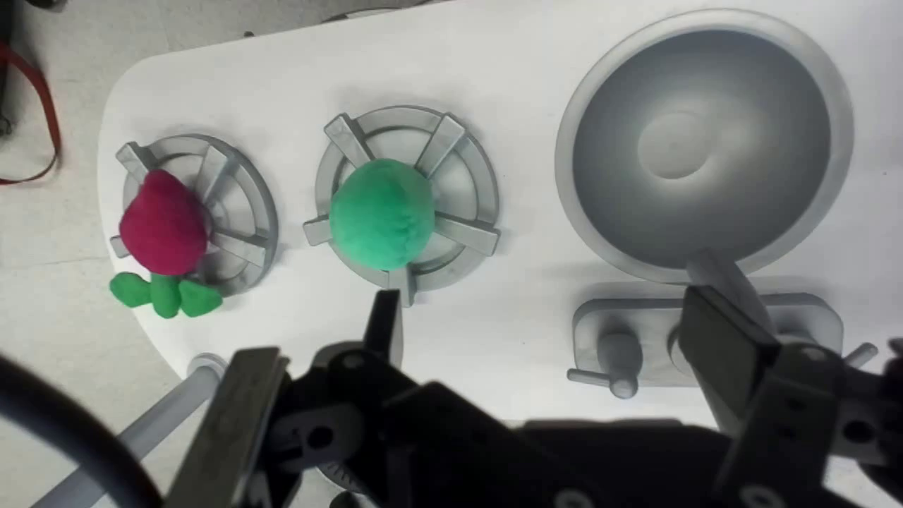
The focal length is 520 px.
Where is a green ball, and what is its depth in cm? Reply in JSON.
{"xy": [384, 210], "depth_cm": 30.7}
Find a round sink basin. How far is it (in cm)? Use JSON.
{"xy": [703, 150], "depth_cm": 34.2}
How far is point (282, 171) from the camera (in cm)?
39.6
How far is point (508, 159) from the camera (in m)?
0.357
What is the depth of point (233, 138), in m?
0.396
